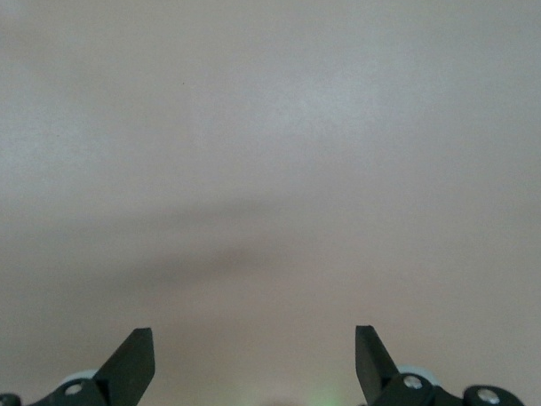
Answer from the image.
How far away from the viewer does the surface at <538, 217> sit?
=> 62.8 cm
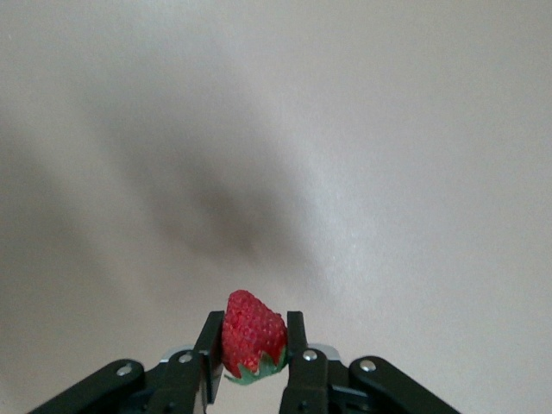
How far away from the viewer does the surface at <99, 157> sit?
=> 24.1 cm
